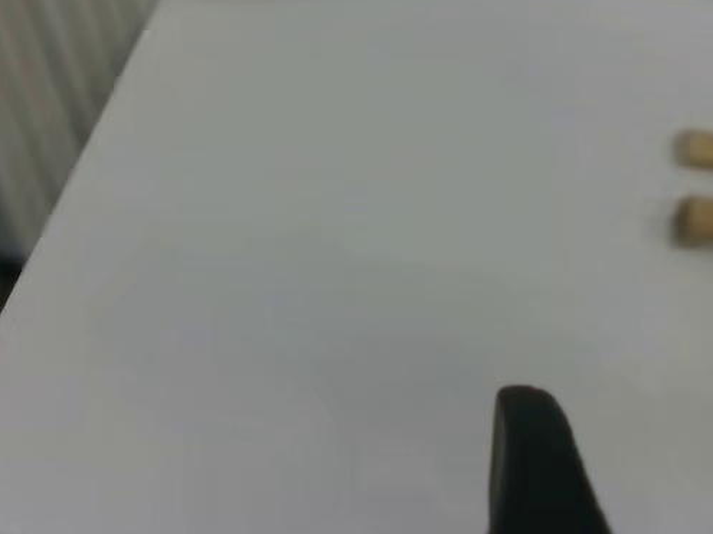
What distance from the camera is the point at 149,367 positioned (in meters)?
0.576

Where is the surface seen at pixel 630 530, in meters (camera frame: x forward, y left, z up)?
(0.524, -0.160, -0.154)

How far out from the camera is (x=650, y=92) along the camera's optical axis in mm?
712

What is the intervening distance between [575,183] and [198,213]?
28.1cm

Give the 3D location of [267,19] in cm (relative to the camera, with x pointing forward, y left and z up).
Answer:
(75.2, 7.6, 21.2)

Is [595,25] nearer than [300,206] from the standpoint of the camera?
No

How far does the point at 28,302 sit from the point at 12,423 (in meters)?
0.088

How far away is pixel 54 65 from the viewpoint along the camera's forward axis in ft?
2.400

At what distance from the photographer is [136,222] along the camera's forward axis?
638 mm

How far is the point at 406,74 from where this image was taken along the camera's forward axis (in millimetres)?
721

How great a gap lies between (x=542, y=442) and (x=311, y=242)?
529 mm

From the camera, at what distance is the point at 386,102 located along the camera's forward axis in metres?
0.703

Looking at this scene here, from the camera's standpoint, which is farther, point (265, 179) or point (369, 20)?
point (369, 20)

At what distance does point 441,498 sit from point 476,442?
1.66 inches

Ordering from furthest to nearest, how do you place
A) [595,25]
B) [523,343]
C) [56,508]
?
[595,25] → [523,343] → [56,508]

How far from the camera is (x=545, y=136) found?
686 mm

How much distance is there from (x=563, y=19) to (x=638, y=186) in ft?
0.598

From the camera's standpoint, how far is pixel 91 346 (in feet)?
1.915

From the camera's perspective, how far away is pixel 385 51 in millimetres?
735

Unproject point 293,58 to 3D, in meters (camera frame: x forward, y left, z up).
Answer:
(0.728, 0.053, 0.174)

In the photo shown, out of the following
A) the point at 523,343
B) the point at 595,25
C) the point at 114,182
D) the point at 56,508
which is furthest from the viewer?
the point at 595,25

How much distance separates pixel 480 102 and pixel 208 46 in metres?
0.231

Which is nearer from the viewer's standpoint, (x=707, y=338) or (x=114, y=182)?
(x=707, y=338)
